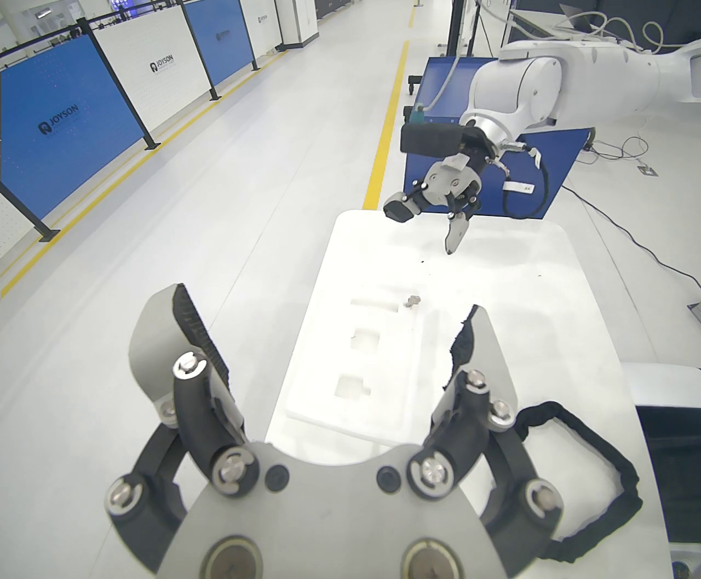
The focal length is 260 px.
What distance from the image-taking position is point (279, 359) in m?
1.159

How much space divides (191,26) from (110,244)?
313.9 cm

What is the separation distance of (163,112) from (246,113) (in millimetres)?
935

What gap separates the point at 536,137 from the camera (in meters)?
0.587

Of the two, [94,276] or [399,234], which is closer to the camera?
[399,234]

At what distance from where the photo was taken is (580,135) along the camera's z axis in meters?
0.553

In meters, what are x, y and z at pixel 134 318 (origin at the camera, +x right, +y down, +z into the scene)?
(-1.084, 0.130, 1.380)

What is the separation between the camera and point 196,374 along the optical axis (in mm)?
74

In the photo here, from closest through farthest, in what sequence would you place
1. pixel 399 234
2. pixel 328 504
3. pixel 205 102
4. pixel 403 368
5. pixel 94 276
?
pixel 328 504 < pixel 403 368 < pixel 399 234 < pixel 94 276 < pixel 205 102

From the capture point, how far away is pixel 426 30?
4.705 meters

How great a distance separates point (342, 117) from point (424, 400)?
9.828 feet

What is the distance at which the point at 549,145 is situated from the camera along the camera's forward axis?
589mm

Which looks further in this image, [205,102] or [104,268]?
[205,102]

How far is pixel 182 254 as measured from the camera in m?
1.658

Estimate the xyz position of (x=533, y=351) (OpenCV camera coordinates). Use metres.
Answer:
(0.366, 0.105, 0.469)

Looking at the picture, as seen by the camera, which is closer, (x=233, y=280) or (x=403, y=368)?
(x=403, y=368)

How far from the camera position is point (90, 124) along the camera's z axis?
84.91 inches

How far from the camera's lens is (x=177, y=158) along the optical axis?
2549 millimetres

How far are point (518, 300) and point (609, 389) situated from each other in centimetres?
21.2

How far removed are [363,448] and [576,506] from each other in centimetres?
30.5

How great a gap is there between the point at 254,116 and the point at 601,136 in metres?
3.430

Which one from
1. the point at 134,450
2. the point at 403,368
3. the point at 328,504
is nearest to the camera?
the point at 328,504

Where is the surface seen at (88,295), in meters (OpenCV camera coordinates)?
(-1.514, 0.009, 1.530)
